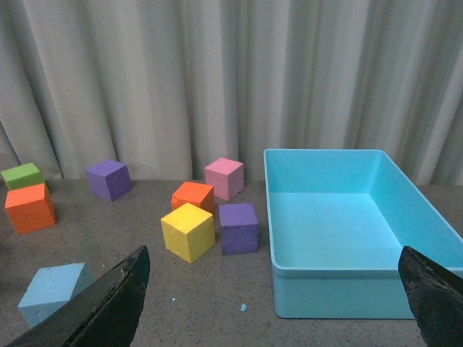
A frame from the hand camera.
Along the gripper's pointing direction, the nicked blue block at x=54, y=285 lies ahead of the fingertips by 17 centimeters.
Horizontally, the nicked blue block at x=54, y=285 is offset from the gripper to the left.
